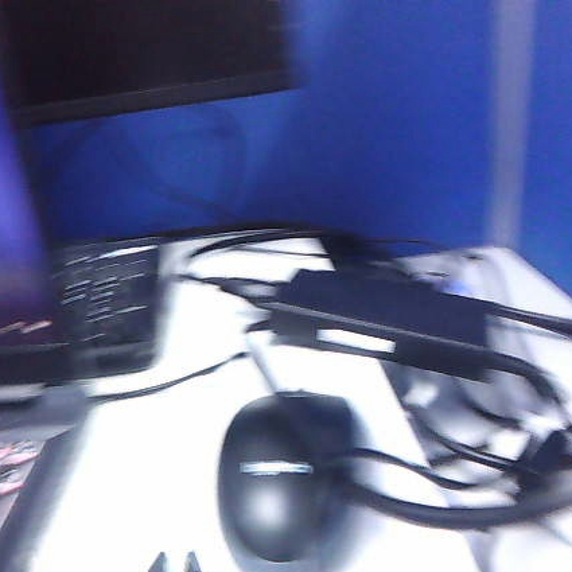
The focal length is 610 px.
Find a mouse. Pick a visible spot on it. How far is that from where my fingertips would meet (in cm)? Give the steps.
Where the fingertips would meet: at (175, 559), depth ≈ 9.6 cm
Mouse: at (283, 510), depth ≈ 22.2 cm
Forward = object depth - fingertip depth = 22.2 - 9.6 = 12.6 cm
Right of the fingertips ≈ 2.7 cm
Down from the fingertips ≈ 3.2 cm
Distance = √(forward² + right² + down²) = √(12.6² + 2.7² + 3.2²) = 13.3 cm
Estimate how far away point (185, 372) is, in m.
0.356
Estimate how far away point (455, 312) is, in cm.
36.6
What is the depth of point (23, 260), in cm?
28.3
